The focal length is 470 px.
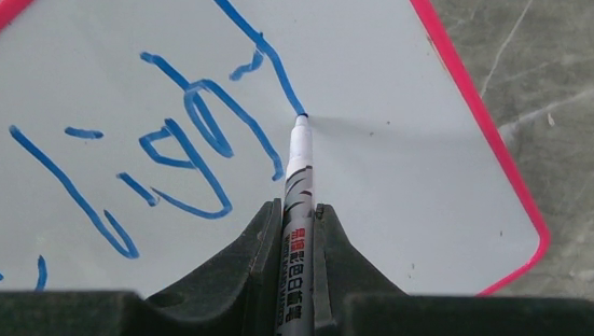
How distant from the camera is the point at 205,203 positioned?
19.5cm

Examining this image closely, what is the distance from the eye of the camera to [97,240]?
0.645 feet

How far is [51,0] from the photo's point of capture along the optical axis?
0.14m

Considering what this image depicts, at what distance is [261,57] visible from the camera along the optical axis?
0.16 meters

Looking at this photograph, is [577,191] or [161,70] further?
[577,191]

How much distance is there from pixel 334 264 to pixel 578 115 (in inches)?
11.08

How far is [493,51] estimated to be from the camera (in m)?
0.33

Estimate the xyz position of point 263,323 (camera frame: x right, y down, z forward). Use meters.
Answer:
(-0.006, 0.030, 0.091)

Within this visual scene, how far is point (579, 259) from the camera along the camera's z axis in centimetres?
28.9

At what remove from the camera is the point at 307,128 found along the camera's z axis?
0.580 ft

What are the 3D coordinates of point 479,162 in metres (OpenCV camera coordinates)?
(0.085, -0.003, 0.213)

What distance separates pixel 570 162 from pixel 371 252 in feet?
0.54

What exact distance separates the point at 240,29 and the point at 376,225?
116 mm

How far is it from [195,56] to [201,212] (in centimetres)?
7.0

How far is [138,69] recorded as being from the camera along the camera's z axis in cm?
15.5

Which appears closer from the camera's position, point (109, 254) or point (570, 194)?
point (109, 254)

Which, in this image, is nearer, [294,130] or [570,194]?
[294,130]

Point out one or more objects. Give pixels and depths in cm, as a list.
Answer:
- whiteboard (370, 179): 20.5 cm
- grey marker (297, 222): 12.7 cm
